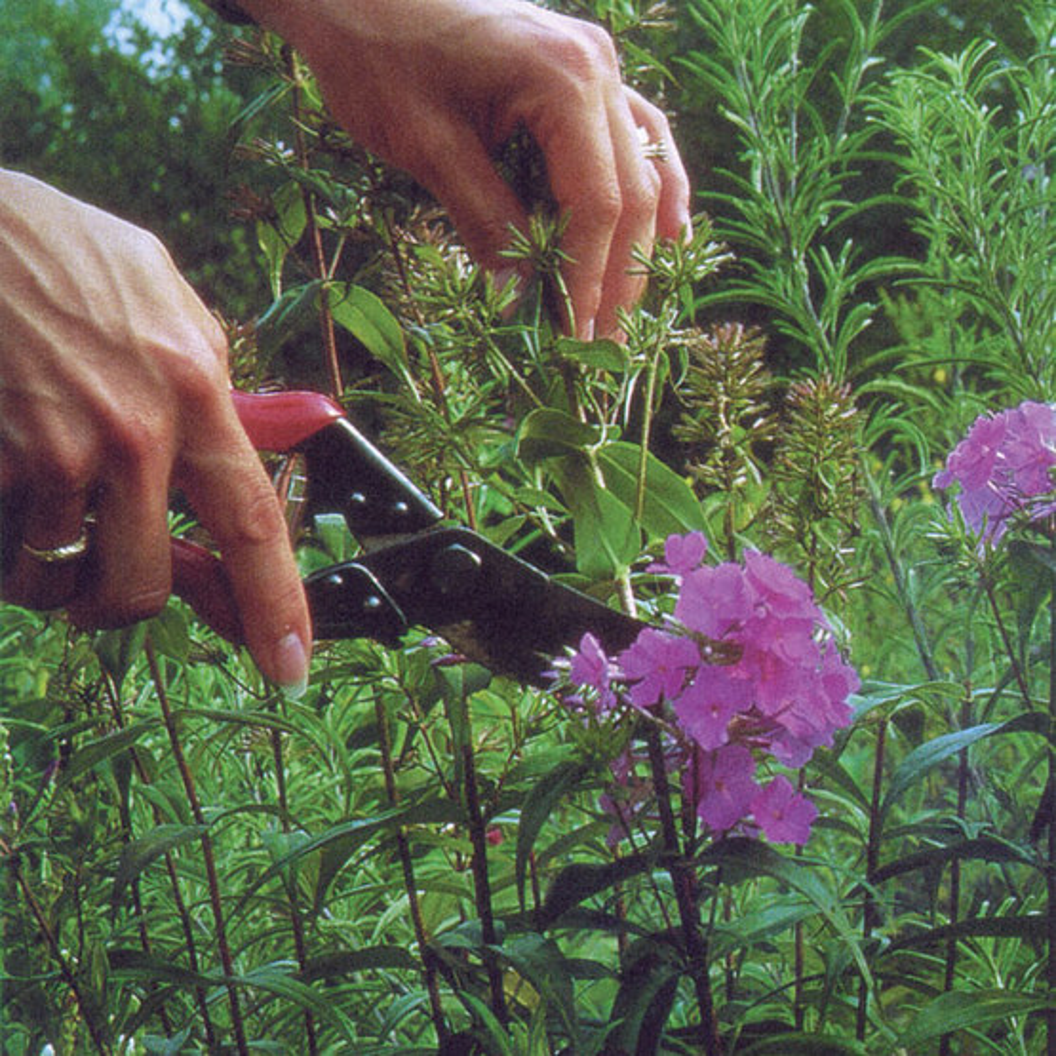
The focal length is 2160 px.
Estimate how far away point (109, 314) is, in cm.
54.3
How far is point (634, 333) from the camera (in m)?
0.576
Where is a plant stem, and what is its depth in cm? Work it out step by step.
Pixel: (206, 853)
Edges: (149, 636), (248, 1055)
Apparent span = sqrt((248 - 149)**2 + (1055 - 636)**2) = 431 px
Physical span ~ 13.0 cm
Depth = focal length * physical span / apparent span = 2160 * 13.0 / 431 = 65.2 cm
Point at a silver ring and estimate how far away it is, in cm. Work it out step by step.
Pixel: (65, 548)
Edges: (35, 560), (90, 535)
Apparent span = sqrt((90 - 35)**2 + (560 - 535)**2) = 60 px
Physical span ~ 1.6 cm
Depth = focal length * physical span / apparent span = 2160 * 1.6 / 60 = 57.6 cm
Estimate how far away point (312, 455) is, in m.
0.644
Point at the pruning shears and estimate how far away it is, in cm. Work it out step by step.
Pixel: (402, 556)
Edges: (242, 423), (615, 651)
Apparent span = sqrt((615 - 242)**2 + (651 - 423)**2) = 437 px
Physical span ~ 12.6 cm
Depth = focal length * physical span / apparent span = 2160 * 12.6 / 437 = 62.3 cm
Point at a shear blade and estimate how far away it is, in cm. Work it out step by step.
Pixel: (493, 604)
Edges: (360, 558), (626, 645)
Apparent span = sqrt((626 - 360)**2 + (645 - 558)**2) = 280 px
Physical span ~ 8.1 cm
Depth = focal length * physical span / apparent span = 2160 * 8.1 / 280 = 62.5 cm
